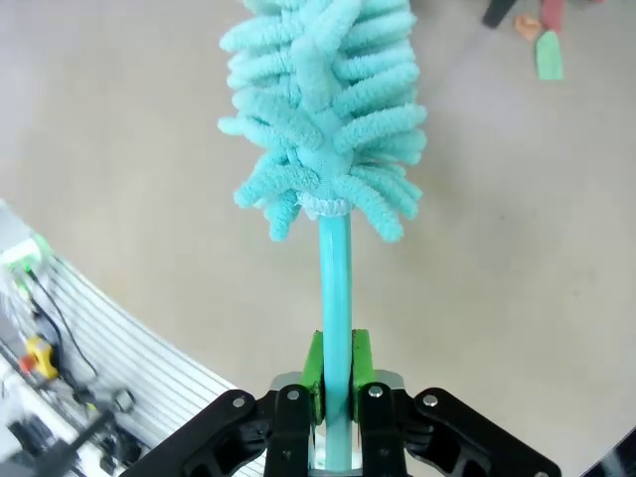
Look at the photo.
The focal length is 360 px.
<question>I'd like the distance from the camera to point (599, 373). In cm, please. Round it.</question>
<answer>25 cm.</answer>
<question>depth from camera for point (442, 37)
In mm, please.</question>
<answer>210 mm.</answer>
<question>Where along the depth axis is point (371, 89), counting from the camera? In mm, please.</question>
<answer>93 mm.</answer>
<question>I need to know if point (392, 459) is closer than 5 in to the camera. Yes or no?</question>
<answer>Yes.</answer>
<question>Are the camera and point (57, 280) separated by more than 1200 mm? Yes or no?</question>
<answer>No.</answer>
